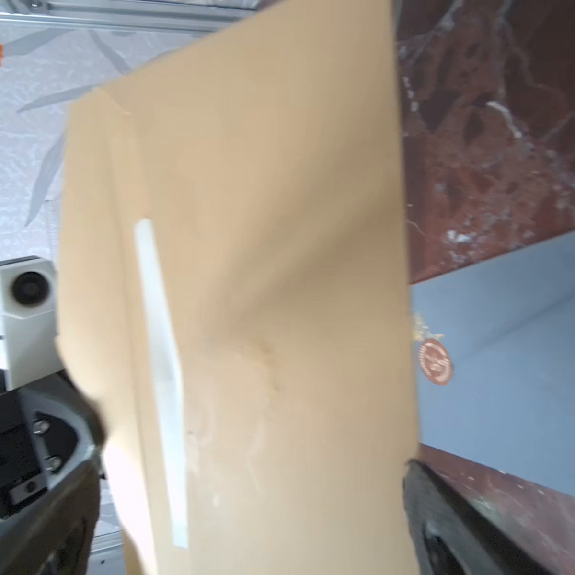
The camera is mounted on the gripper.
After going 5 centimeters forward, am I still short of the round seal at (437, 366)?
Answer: Yep
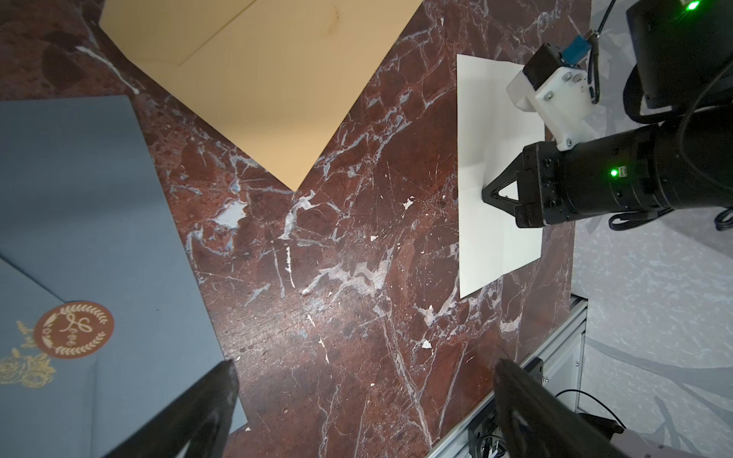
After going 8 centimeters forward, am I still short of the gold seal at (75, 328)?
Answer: Nope
